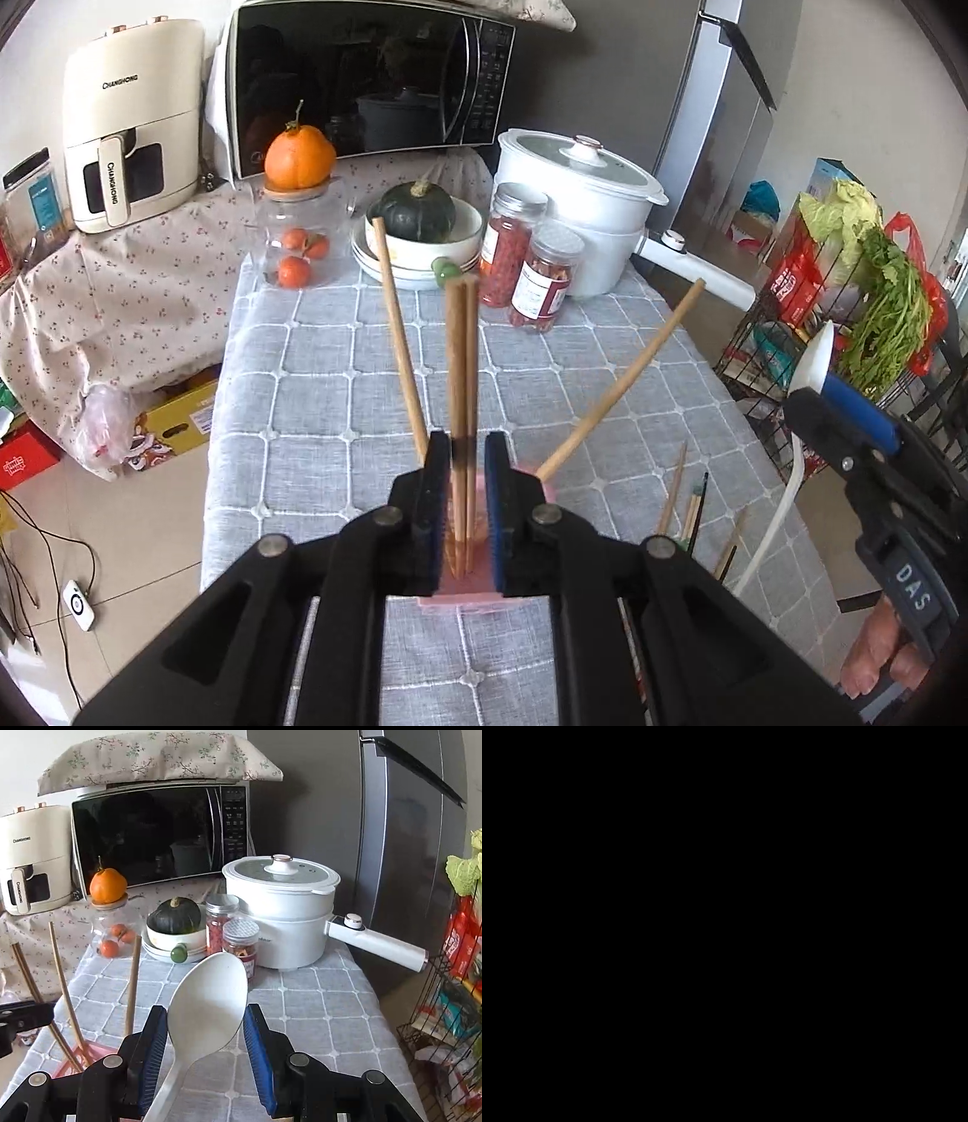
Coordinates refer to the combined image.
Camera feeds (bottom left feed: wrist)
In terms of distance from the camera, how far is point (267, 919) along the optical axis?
0.452 m

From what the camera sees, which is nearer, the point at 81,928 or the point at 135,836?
the point at 135,836

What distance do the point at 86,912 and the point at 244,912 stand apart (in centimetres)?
44.7

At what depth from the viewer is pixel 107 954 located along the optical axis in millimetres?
519

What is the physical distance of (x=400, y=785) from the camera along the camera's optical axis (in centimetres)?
47.2

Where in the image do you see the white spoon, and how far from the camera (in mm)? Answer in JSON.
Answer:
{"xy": [205, 1016], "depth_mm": 122}

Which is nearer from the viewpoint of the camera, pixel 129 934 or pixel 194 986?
pixel 194 986

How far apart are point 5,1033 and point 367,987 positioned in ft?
1.767

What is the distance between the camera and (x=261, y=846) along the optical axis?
95.3cm

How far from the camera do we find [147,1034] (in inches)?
3.52

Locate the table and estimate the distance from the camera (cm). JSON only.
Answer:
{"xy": [310, 1020], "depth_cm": 39.2}

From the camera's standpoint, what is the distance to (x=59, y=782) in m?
0.381

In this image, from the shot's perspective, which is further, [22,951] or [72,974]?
[72,974]

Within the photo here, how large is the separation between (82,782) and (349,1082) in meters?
0.620

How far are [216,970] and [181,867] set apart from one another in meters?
0.577

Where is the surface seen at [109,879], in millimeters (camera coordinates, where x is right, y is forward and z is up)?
(-260, 468, 98)

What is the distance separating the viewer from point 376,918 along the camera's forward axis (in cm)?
59.7

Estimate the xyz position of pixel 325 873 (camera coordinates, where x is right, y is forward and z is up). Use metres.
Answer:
(0.177, 0.509, 0.110)

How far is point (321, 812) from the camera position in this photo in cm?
65.5
